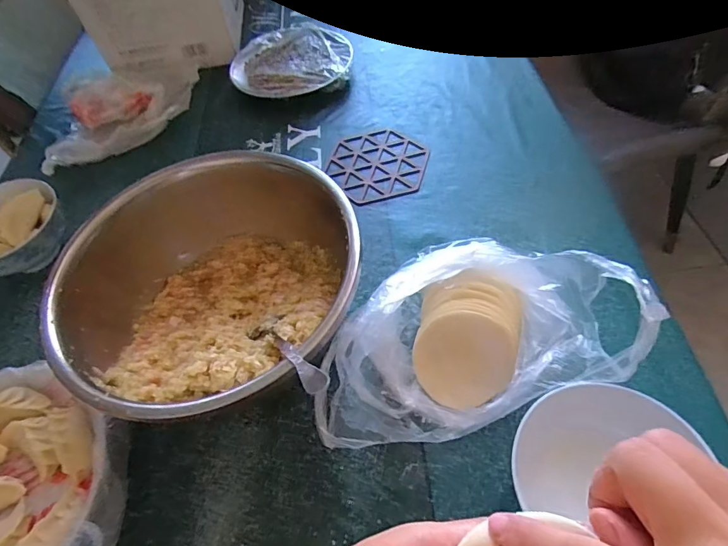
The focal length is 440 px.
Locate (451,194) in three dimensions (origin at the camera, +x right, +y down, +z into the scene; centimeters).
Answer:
(10.4, -9.2, 52.0)

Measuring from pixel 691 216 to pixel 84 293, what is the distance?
149.6 centimetres

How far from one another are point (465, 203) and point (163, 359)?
35.4 centimetres

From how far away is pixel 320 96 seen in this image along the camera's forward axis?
644mm

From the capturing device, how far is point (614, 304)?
1.113 ft

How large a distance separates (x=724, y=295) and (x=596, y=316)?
1220 millimetres

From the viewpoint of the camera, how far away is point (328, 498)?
344mm

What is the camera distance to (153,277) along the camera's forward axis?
17.91 inches

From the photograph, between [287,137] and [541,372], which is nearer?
[541,372]

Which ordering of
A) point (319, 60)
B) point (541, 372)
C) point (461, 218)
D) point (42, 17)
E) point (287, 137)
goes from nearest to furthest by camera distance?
point (541, 372) < point (461, 218) < point (287, 137) < point (319, 60) < point (42, 17)

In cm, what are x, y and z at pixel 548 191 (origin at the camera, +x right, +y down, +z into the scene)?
(21.0, -9.2, 49.9)

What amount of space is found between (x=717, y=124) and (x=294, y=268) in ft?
2.816

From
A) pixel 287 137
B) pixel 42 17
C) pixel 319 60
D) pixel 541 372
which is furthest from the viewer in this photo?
pixel 42 17

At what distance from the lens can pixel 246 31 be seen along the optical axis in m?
0.826

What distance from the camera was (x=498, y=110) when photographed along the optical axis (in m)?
0.598

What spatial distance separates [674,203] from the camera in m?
1.163

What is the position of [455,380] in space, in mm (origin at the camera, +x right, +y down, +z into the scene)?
(79, 92, 377)

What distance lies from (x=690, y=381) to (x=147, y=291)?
20.01 inches

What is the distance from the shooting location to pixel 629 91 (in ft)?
3.168

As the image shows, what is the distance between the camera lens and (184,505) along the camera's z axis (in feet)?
1.163

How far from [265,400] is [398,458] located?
0.428 ft

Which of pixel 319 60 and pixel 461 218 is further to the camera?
pixel 319 60

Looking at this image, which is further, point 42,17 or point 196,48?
point 42,17
